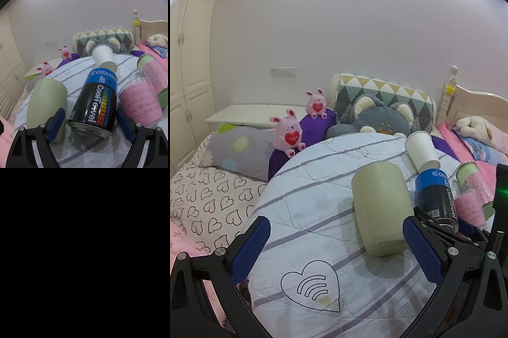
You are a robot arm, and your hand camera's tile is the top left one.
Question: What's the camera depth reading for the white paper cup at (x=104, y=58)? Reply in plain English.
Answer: From where the picture was taken, the white paper cup at (x=104, y=58) is about 7.8 inches away.

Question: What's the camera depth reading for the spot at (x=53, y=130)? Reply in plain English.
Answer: From where the picture was taken, the spot at (x=53, y=130) is about 2.9 inches away.

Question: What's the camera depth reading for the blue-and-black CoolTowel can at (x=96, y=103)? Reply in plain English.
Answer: From where the picture was taken, the blue-and-black CoolTowel can at (x=96, y=103) is about 3.6 inches away.

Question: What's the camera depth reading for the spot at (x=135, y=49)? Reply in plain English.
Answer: From where the picture was taken, the spot at (x=135, y=49) is about 27.2 inches away.

